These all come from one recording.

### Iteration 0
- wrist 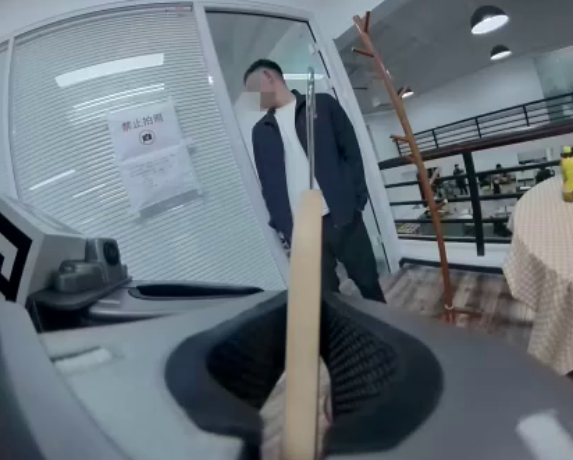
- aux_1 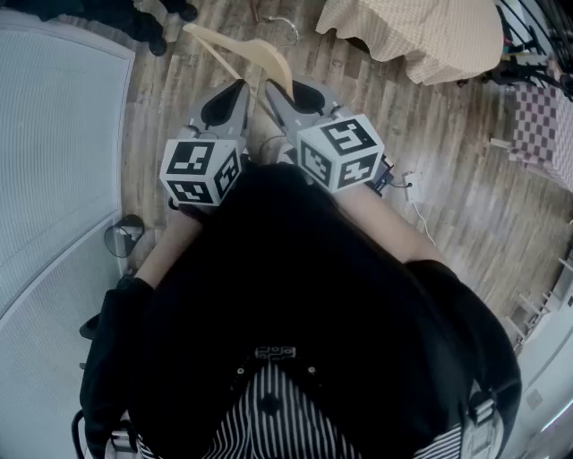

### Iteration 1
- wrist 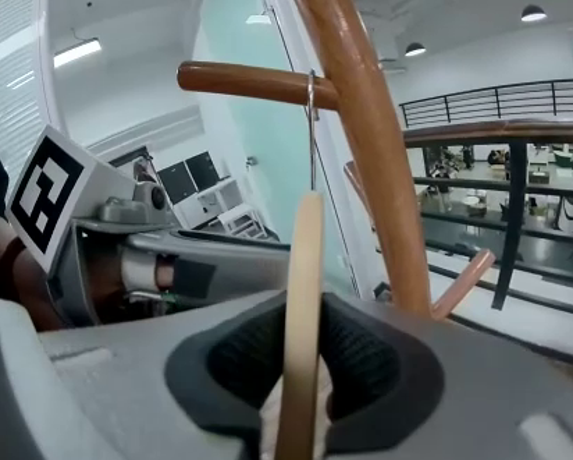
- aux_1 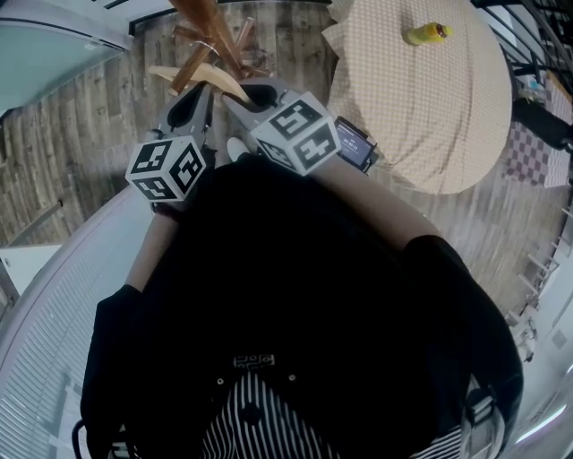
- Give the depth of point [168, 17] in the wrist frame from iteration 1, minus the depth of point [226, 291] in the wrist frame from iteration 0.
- 1.753 m.
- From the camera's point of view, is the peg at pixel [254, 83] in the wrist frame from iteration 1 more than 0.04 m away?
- Yes.
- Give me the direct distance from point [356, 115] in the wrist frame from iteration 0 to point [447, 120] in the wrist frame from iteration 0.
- 6.499 m.
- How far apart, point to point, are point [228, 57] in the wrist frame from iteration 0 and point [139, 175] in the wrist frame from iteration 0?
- 0.881 m.
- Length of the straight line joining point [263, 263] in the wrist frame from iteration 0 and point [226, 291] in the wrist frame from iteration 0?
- 1.127 m.
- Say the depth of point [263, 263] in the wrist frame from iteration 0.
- 1.263 m.
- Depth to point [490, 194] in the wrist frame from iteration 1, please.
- 4.923 m.
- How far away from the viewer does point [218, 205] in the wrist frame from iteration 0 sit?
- 1.092 m.
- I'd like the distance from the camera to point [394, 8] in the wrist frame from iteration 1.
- 2.707 m.
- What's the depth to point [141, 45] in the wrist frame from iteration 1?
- 2.223 m.
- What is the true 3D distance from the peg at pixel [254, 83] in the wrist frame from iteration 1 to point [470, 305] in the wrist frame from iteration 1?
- 1.373 m.
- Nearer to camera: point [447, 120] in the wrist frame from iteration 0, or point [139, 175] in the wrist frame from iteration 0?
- Point [139, 175] in the wrist frame from iteration 0.
